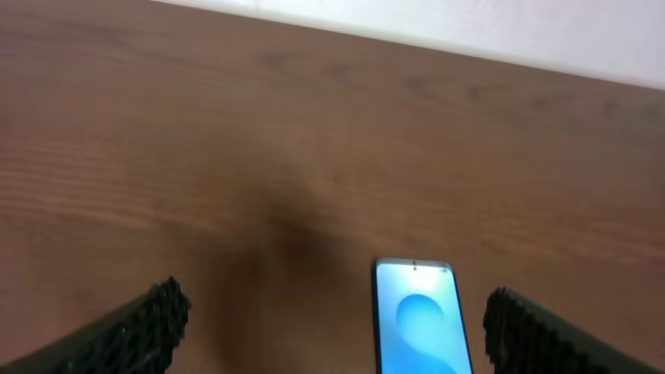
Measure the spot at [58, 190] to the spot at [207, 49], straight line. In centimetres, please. 24.0 cm or so.
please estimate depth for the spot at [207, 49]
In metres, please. Approximately 0.428 m.
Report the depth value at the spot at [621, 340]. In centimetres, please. Depth: 30.8 cm.
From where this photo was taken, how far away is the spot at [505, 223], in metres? 0.361 m, roughly.
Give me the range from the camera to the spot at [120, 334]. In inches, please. Its depth is about 2.8 in.
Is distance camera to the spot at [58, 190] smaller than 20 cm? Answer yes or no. No
